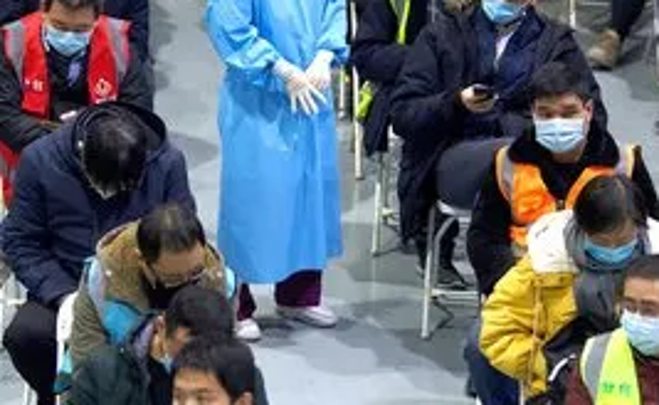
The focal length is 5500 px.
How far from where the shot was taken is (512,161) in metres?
15.6

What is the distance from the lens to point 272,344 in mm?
17491

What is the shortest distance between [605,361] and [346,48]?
179 inches

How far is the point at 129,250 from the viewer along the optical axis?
43.7 feet

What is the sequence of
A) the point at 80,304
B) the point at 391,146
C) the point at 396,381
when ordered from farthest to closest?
the point at 391,146
the point at 396,381
the point at 80,304

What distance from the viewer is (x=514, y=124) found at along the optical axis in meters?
17.2

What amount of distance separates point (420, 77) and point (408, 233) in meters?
0.75

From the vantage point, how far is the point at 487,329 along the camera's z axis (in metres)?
14.5

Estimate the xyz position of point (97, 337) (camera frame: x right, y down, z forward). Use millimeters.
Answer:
(-568, 329, 13469)

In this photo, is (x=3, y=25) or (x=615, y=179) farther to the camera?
(x=3, y=25)

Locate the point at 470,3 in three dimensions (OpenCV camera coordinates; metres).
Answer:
(0.44, -0.63, 17.33)

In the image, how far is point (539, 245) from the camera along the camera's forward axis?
46.8ft

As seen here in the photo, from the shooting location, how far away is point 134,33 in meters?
17.9

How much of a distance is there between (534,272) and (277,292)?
3642mm

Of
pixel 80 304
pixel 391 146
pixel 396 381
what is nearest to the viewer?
pixel 80 304

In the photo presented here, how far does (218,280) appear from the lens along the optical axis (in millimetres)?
13265

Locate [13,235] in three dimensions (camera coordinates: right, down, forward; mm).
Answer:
(-862, 91, 15008)

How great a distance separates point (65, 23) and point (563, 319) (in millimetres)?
2649

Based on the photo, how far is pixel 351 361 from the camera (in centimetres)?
1729

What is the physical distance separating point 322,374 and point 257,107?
904 mm

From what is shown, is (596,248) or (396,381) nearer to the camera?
(596,248)

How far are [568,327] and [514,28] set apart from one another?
2.92 metres

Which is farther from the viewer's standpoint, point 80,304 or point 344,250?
point 344,250
